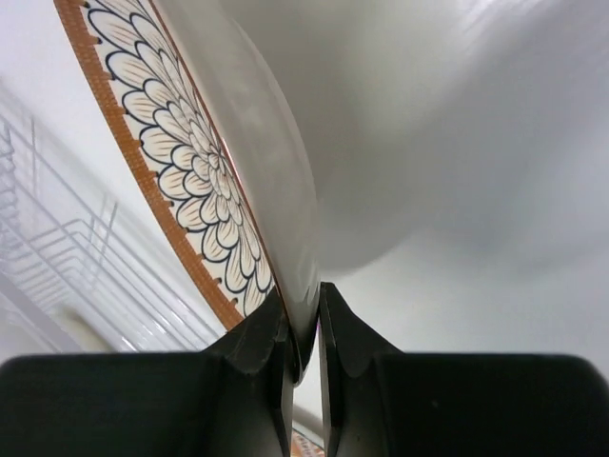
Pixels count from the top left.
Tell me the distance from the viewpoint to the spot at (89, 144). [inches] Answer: Somewhere near 12.4 in.
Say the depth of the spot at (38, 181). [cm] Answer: I'd say 41.8 cm.
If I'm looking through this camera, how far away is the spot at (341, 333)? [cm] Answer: I'd say 8.9 cm.
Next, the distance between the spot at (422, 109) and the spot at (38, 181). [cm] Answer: I'd say 44.1 cm.
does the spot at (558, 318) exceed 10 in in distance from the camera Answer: no
